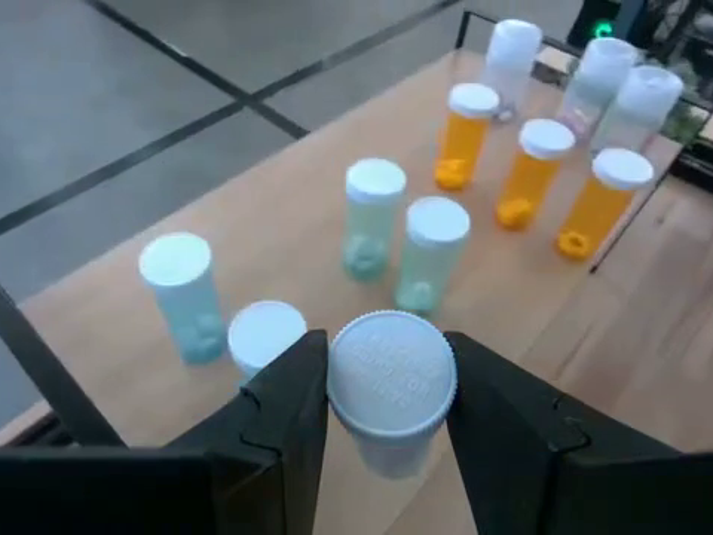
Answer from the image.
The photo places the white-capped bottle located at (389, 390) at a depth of 9.2 cm.
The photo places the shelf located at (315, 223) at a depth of 27.8 cm.
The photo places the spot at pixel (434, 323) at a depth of 24.1 cm.
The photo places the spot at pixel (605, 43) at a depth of 32.4 cm.
